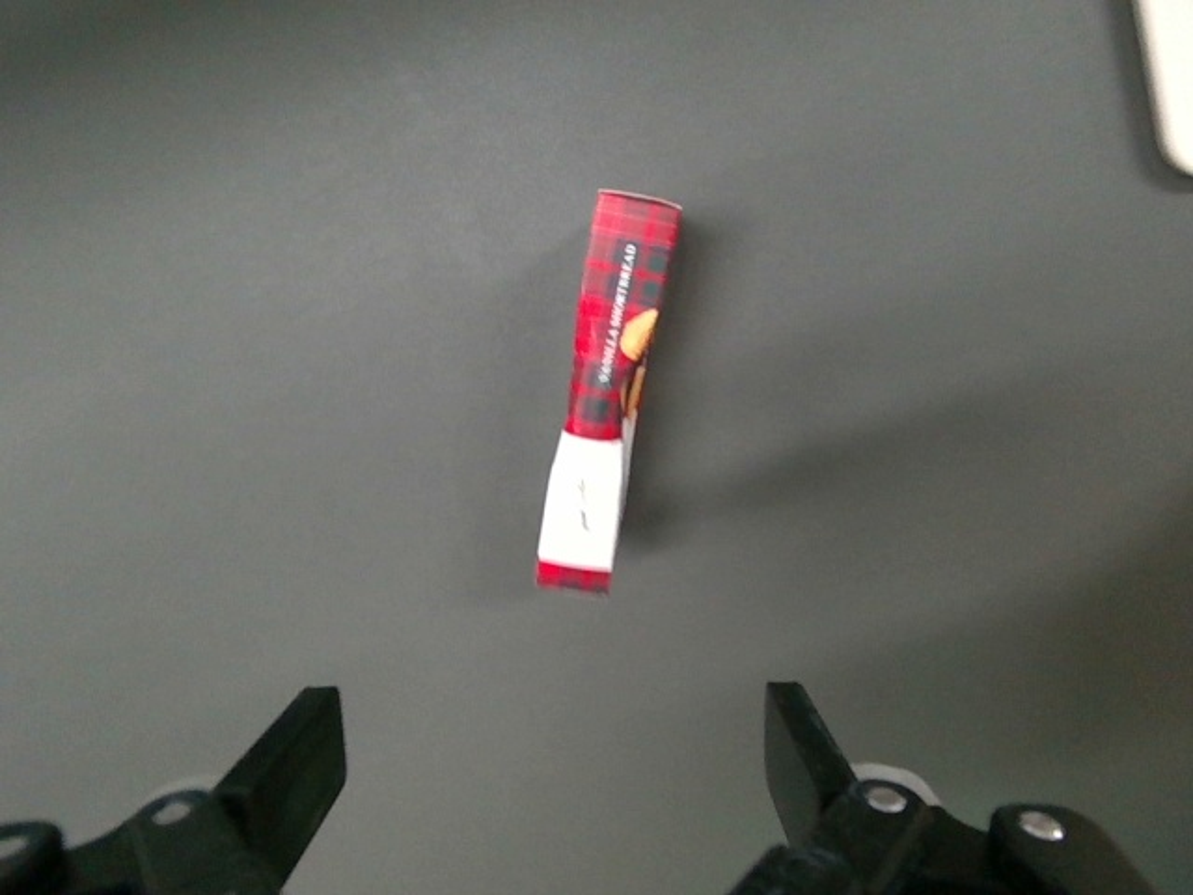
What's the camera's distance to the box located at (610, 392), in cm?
35.5 cm.
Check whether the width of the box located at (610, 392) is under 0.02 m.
No.
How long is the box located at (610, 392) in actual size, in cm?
20.1 cm.
